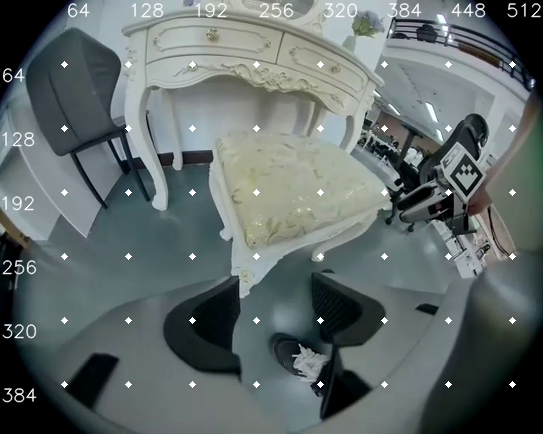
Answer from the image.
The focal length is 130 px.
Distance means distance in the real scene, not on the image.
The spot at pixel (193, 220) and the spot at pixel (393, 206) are 150.2 centimetres apart.
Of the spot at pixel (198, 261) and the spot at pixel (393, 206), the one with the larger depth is the spot at pixel (393, 206).
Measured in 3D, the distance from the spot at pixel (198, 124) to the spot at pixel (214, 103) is 16.0 centimetres.
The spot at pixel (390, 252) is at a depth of 68.6 centimetres.
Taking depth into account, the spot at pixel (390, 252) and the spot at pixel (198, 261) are 113.8 centimetres apart.
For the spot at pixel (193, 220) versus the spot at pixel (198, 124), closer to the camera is the spot at pixel (193, 220).
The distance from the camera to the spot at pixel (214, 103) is 56.0 centimetres.
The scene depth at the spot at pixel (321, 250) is 47.9 centimetres.
